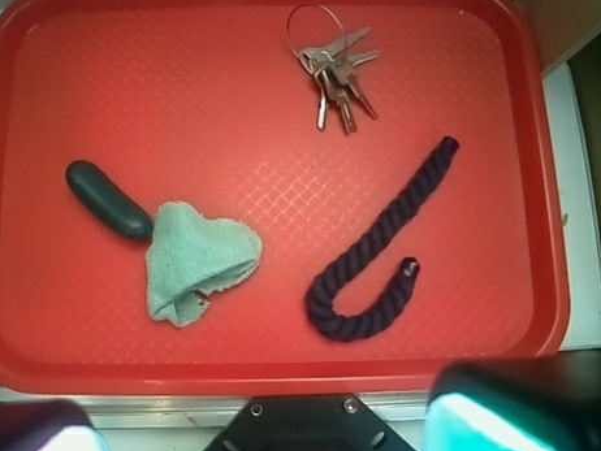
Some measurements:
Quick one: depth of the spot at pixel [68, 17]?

~0.303 m

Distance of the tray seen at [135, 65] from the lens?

~0.302 m

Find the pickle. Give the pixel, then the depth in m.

[106, 195], 0.268 m

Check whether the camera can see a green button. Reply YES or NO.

NO

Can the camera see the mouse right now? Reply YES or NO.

NO

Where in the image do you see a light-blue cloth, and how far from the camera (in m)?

[200, 259], 0.254 m

